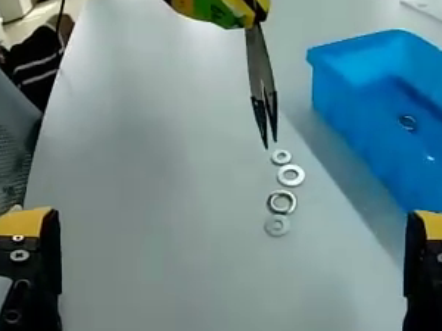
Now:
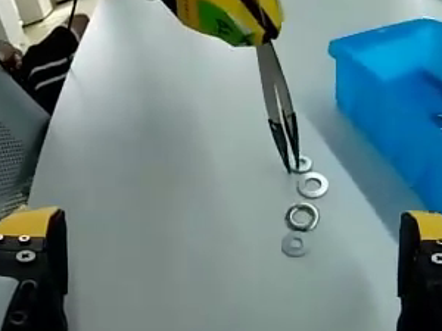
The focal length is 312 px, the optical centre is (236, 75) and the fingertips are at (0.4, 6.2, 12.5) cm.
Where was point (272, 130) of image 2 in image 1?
[254, 108]
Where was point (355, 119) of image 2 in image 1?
[330, 120]
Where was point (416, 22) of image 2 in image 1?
[389, 33]
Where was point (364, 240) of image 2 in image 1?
[339, 224]
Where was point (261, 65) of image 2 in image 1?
[249, 49]
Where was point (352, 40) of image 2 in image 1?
[329, 48]
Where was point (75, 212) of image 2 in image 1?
[69, 210]
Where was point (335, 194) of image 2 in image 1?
[311, 184]
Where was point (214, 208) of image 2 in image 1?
[200, 195]
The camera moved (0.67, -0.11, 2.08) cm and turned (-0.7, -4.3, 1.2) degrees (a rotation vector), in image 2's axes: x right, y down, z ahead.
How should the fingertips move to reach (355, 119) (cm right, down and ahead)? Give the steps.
In image 1: (330, 120)
Lens distortion: small
Corrected for the turn = (330, 120) rotated by (0.7, 4.3, -1.2) degrees = (357, 115)
Shift in y = 115 - 119 = -4 px, too small to triangulate
Estimated depth ~ 21.7 cm
Right of the camera ~ 8.8 cm
Down from the camera ~ 3.3 cm
Offset = (right, down, depth) - fingertips = (8.8, 3.3, 21.7) - (0.4, 6.2, 12.5) = (8.4, -2.9, 9.2) cm
Between the fingers? no
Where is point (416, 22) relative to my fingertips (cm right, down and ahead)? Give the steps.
In image 1: (389, 33)
Lens distortion: too large to triangulate
Estimated depth ~ 24.1 cm
Right of the camera ~ 16.0 cm
Down from the camera ~ -4.7 cm
Offset = (right, down, depth) - fingertips = (16.0, -4.7, 24.1) - (0.4, 6.2, 12.5) = (15.6, -10.9, 11.6) cm
Between the fingers? no
